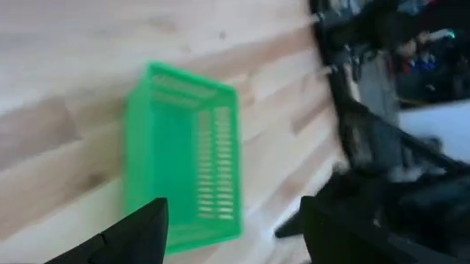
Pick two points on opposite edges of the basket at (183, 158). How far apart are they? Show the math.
True span ≈ 11.2 cm
Edge pixels: (123, 159), (240, 159)
Span in the image = 240 − 123 = 117 px
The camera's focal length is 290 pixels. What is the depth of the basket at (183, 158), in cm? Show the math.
Depth = focal length × true span ÷ span in the image = 290 × 11.2 ÷ 117 = 27.8 cm
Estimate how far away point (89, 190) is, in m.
0.235
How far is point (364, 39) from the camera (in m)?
0.559
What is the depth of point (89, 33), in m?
0.245
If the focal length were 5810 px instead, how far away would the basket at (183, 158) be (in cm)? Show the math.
Depth = focal length × true span ÷ span in the image = 5810 × 11.2 ÷ 117 = 556.2 cm
